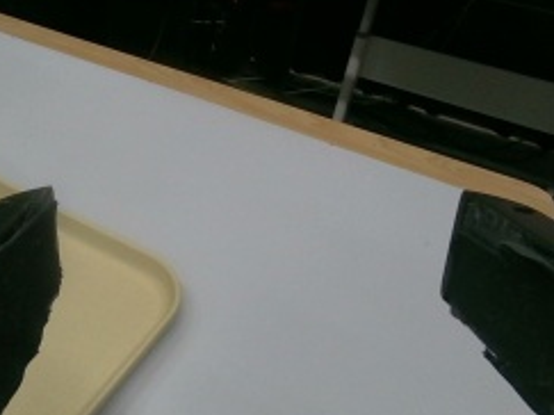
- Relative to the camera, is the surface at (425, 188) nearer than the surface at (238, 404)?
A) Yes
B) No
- B
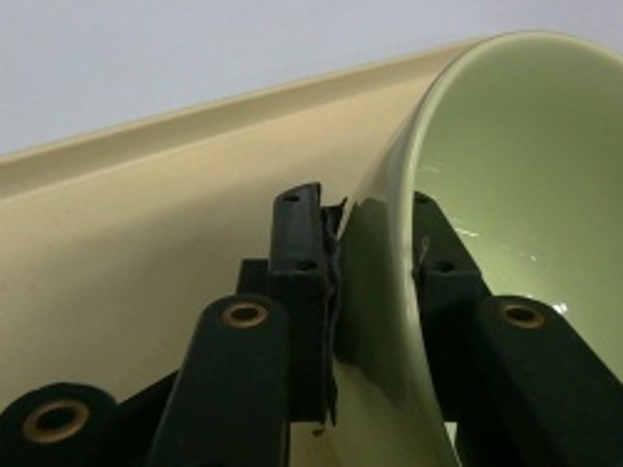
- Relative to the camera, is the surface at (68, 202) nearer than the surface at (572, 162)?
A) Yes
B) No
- B
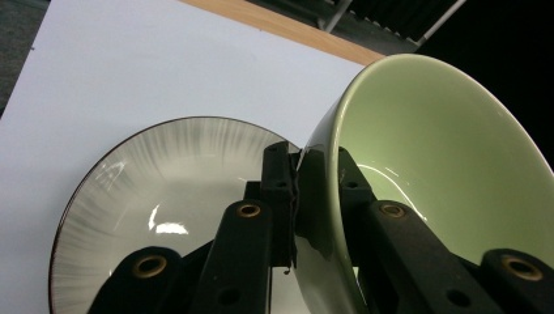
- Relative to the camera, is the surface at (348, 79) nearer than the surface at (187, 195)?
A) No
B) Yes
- A
